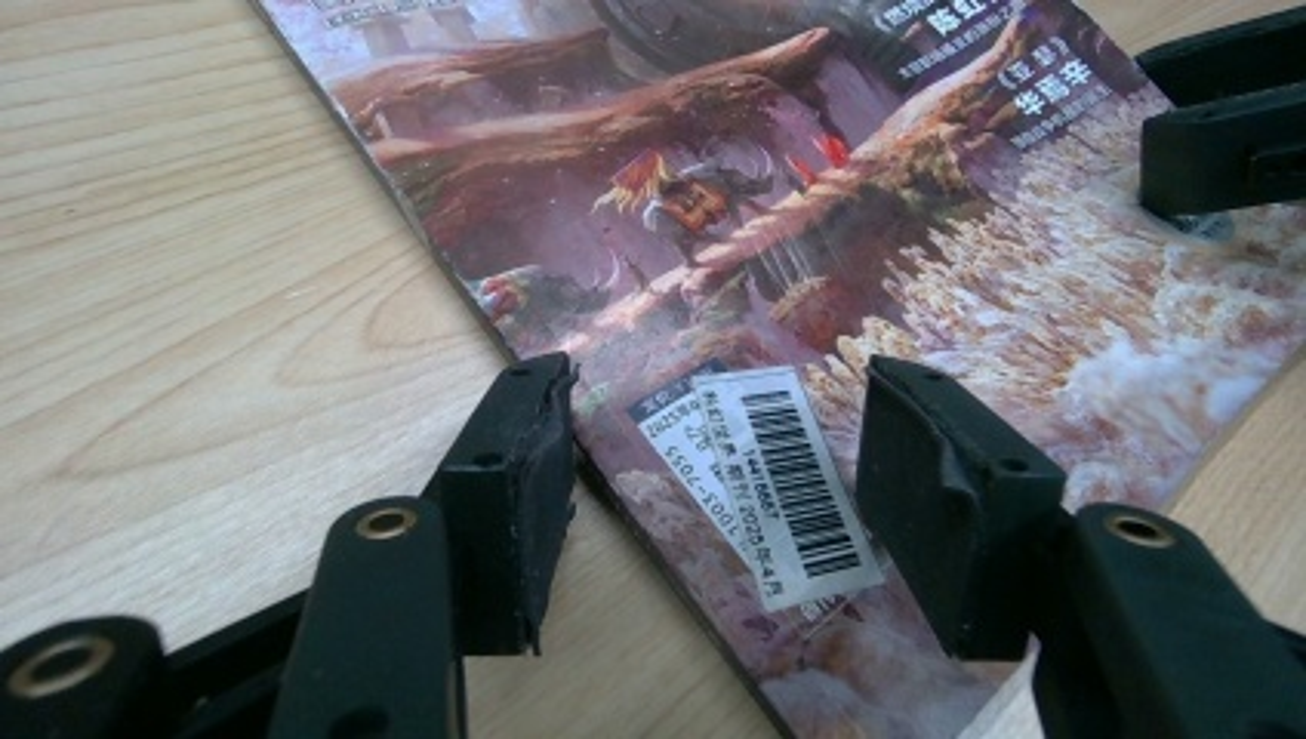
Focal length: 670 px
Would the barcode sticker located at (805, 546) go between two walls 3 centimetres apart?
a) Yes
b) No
a) Yes
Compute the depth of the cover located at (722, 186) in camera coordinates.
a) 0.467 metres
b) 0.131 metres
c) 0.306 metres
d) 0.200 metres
b) 0.131 metres
